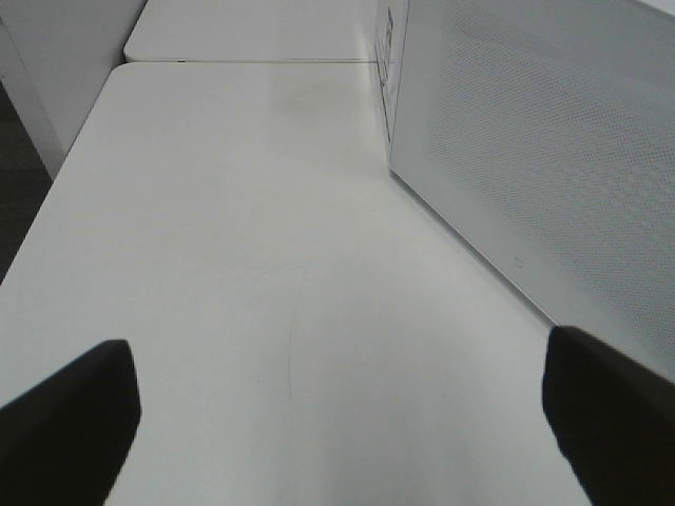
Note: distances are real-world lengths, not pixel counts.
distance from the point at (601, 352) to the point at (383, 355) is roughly 31.0 cm
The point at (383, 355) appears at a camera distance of 40.3 cm.
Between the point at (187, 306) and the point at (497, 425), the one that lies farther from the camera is the point at (187, 306).
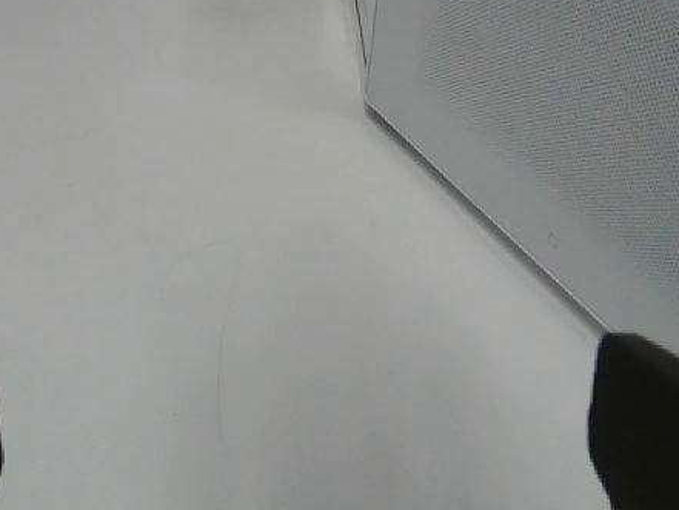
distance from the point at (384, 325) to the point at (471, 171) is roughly 11.1 cm
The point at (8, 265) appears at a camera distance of 43.9 cm.
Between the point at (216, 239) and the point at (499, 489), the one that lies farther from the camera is the point at (216, 239).
